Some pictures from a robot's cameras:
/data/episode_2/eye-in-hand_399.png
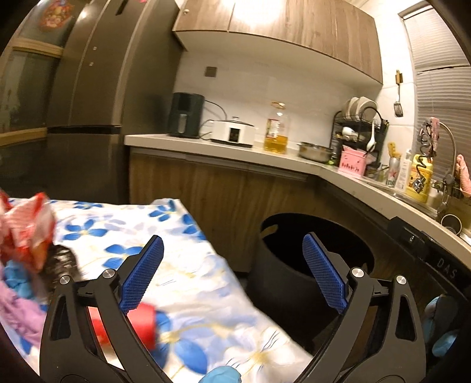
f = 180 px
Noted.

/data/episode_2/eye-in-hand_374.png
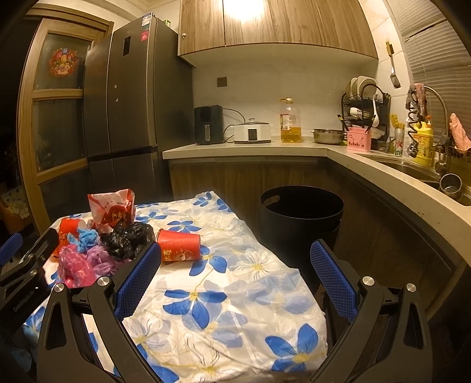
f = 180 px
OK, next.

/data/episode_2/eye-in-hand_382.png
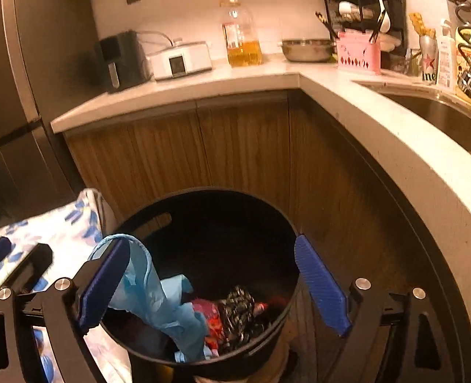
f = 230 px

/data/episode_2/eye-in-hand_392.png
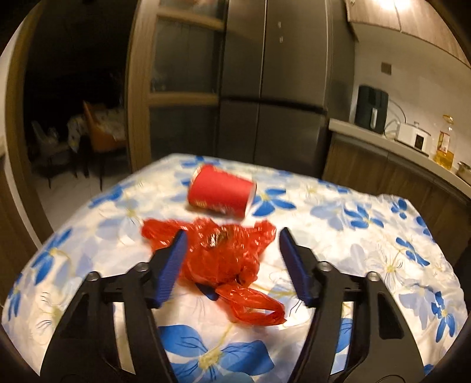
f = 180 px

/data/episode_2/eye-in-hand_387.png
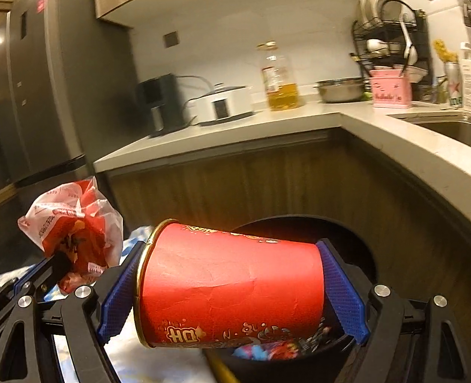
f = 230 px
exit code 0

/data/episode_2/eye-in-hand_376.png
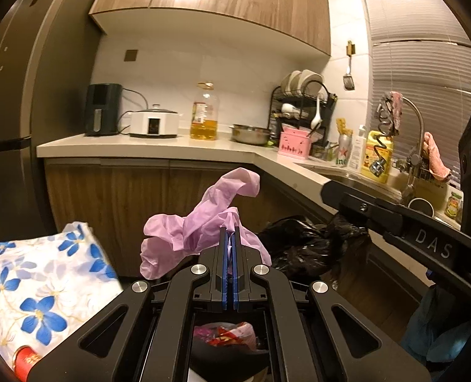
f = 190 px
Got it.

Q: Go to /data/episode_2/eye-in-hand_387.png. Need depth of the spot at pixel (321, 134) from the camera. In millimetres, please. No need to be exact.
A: 717 mm
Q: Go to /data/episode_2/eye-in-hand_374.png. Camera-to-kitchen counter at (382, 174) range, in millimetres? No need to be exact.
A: 357 mm
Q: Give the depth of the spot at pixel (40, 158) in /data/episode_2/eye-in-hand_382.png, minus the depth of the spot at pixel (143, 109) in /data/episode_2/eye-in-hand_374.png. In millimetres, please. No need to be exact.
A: -216 mm
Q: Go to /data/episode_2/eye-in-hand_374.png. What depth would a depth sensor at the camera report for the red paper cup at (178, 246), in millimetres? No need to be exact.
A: 318 mm
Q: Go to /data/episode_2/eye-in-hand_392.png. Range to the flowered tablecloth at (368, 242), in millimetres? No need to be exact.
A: 220 mm
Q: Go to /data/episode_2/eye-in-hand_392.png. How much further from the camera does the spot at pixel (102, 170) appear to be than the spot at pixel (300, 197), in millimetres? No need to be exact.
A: 1228 mm
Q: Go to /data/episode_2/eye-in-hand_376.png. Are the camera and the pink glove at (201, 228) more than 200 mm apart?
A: no
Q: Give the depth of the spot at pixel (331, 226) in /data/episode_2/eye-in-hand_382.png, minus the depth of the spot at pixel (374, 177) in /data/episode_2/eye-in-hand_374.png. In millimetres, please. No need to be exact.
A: 126 mm
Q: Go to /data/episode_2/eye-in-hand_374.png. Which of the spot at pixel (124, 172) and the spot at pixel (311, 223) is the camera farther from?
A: the spot at pixel (124, 172)
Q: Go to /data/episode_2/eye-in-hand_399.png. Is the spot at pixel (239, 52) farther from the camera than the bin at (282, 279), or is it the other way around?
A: the spot at pixel (239, 52)
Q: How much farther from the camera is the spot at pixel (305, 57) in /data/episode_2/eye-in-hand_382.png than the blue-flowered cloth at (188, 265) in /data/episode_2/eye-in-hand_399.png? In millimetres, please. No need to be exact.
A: 557 mm
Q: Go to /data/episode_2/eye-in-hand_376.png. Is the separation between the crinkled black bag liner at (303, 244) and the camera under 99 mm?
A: no
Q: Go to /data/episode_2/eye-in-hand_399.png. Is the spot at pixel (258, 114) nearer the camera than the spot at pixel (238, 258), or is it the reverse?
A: the spot at pixel (238, 258)
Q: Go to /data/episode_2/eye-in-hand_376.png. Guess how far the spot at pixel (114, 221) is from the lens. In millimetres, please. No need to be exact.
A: 695 mm
